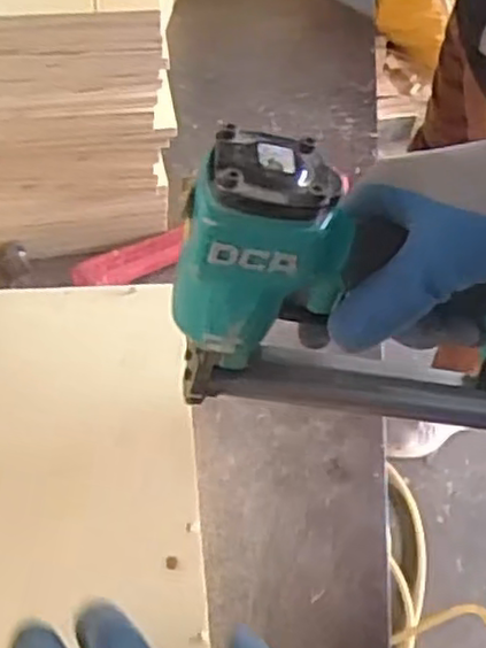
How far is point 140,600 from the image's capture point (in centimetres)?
39.9

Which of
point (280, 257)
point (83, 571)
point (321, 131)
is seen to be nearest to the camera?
point (280, 257)

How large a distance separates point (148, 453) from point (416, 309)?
0.578ft

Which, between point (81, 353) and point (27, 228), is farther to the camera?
point (27, 228)

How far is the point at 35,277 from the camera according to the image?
2.113 feet

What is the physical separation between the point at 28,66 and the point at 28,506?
0.303 m

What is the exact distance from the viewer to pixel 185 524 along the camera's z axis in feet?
1.378

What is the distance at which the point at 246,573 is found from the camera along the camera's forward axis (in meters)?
0.538

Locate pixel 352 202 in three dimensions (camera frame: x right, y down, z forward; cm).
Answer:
(5.1, -5.7, 36.7)

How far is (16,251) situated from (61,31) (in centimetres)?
21.8

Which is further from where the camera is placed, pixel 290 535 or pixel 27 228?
pixel 27 228

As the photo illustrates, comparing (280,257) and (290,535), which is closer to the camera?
(280,257)

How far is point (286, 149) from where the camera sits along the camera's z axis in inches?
13.36

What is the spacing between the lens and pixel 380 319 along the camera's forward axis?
35.4 centimetres

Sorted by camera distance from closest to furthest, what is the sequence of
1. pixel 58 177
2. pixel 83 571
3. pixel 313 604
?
pixel 83 571
pixel 313 604
pixel 58 177

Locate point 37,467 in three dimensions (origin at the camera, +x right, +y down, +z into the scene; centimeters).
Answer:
(-11.5, 8.0, 43.5)

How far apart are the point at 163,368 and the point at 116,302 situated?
60 mm

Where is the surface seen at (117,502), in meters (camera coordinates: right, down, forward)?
(-0.068, 0.096, 0.424)

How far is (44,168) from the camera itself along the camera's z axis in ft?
1.978

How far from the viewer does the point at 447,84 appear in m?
1.182

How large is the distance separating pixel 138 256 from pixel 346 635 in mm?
332

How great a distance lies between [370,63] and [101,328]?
574 mm

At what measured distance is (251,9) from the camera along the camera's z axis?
977mm
